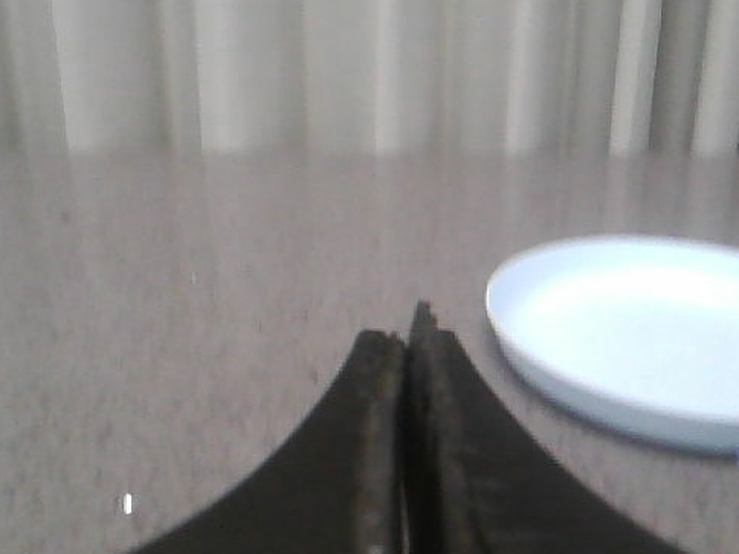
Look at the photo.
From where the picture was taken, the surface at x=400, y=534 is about 7.2 cm away.
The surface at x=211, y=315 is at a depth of 40.7 cm.
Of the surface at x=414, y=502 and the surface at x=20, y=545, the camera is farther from the surface at x=20, y=545.
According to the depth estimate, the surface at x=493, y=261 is 47.8 cm from the camera.
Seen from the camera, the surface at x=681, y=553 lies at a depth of 6.6 cm.
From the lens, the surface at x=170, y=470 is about 28.5 cm away.
